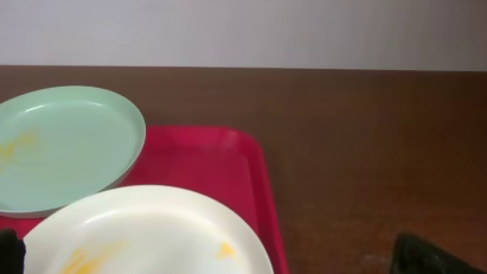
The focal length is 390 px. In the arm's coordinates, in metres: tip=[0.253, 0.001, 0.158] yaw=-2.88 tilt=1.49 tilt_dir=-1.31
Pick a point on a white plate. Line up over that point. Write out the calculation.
White plate: pixel (145, 256)
Spot straight below the gripper: below the picture
Error right in the picture: about -0.045 m
Error up in the picture: about 0.135 m
Picture right, in the arm's axes = (cos(yaw), sin(yaw)) = (cos(-2.88), sin(-2.88)) = (-0.966, -0.259)
Picture up, in the arm's axes = (-sin(yaw), cos(yaw)) = (0.259, -0.966)
Move = error right * picture right + error up * picture up = -0.045 * (-0.966, -0.259) + 0.135 * (0.259, -0.966) = (0.078, -0.119) m
New position = tip + move = (0.253, 0.001) + (0.078, -0.119) = (0.331, -0.118) m
Length of the move = sqrt(0.078^2 + (-0.119)^2) = 0.142 m
Lined up to begin with (within 0.02 m)? 0.142 >= 0.02, so no
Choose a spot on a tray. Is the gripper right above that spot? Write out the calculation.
Tray: pixel (205, 159)
Spot straight below the gripper: below the picture
Error right in the picture: about 0.002 m
Error up in the picture: about 0.263 m
Picture right, in the arm's axes = (cos(yaw), sin(yaw)) = (cos(-2.88), sin(-2.88)) = (-0.966, -0.259)
Picture up, in the arm's axes = (-sin(yaw), cos(yaw)) = (0.259, -0.966)
Move = error right * picture right + error up * picture up = 0.002 * (-0.966, -0.259) + 0.263 * (0.259, -0.966) = (0.066, -0.255) m
New position = tip + move = (0.253, 0.001) + (0.066, -0.255) = (0.319, -0.254) m
Length of the move = sqrt(0.066^2 + (-0.255)^2) = 0.263 m
Lined up (within 0.02 m)? 0.263 >= 0.02, so no
